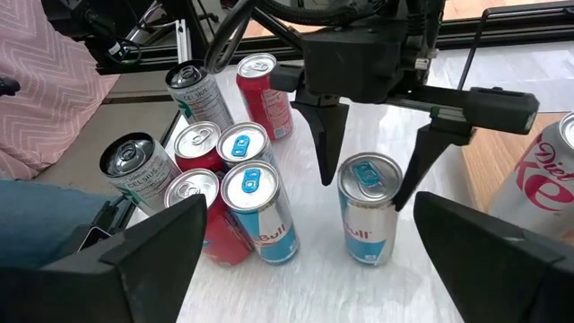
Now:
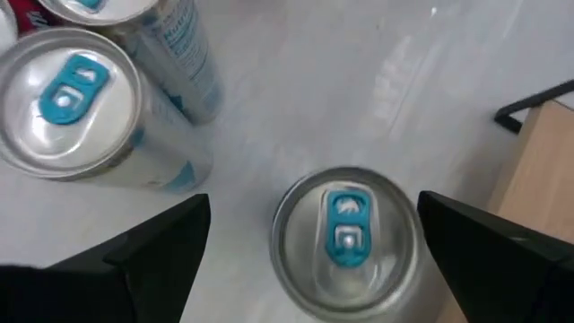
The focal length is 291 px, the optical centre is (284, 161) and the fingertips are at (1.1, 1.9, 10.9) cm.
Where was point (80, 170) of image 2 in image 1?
[255, 207]
